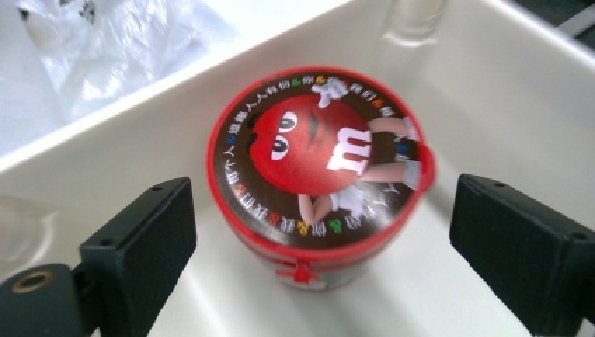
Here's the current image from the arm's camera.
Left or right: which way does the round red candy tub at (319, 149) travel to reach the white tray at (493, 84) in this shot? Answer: right
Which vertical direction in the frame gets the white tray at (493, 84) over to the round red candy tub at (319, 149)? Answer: down
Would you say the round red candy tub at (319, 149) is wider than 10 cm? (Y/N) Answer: N
